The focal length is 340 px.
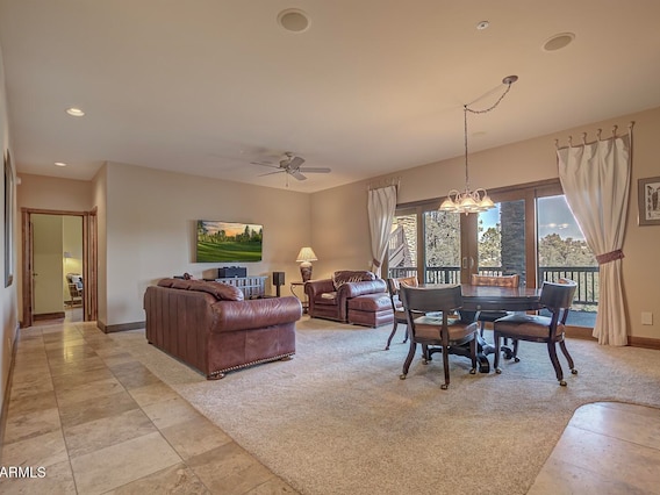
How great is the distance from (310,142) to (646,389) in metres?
4.50

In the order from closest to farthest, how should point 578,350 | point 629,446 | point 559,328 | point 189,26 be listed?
1. point 629,446
2. point 189,26
3. point 559,328
4. point 578,350

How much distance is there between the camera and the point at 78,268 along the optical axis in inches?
370

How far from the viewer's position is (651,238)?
159 inches

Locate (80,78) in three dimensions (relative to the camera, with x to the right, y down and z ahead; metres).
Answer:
(-2.27, -1.54, 3.15)

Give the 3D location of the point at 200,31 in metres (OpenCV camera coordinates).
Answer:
(-0.95, -1.58, 2.53)

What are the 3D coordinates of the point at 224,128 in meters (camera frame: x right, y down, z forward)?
(-1.34, -1.52, 4.38)

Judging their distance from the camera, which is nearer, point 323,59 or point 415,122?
point 323,59

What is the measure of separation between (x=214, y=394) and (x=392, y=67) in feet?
10.6

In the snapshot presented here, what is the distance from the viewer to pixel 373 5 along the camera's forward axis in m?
2.27

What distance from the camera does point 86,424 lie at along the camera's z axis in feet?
7.92

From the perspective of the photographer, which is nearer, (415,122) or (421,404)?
(421,404)

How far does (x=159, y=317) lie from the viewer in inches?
170

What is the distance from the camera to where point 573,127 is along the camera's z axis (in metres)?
4.52

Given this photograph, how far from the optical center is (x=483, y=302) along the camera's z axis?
308 cm

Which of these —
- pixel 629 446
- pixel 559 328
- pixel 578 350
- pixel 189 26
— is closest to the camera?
pixel 629 446

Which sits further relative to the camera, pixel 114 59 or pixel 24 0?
pixel 114 59

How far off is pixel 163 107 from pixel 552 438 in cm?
449

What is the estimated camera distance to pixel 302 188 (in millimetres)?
8125

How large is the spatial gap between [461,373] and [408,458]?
158 cm

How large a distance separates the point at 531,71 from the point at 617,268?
9.14 feet

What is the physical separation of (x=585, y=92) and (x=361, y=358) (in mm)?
3675

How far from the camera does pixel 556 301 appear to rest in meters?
2.97
